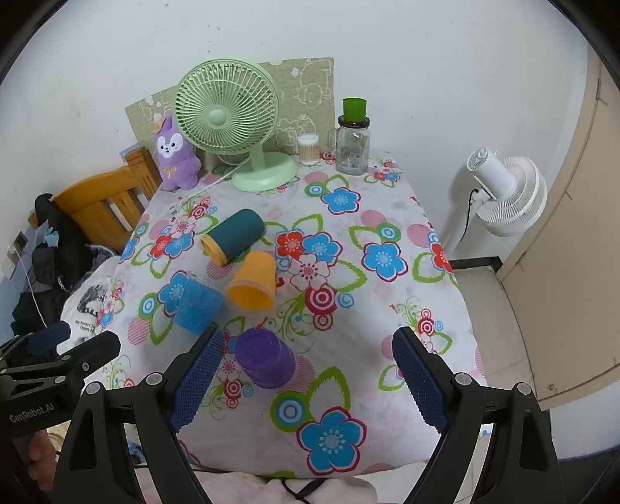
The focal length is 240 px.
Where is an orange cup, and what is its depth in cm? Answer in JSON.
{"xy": [259, 271], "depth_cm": 32.6}
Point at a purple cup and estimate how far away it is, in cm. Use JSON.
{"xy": [263, 356], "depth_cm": 23.8}
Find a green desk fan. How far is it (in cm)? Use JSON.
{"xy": [227, 106], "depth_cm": 33.0}
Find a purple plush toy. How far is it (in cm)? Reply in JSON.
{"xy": [177, 161], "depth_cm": 52.0}
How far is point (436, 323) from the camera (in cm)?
31.8
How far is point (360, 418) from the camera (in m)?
0.25
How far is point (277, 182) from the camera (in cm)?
54.1
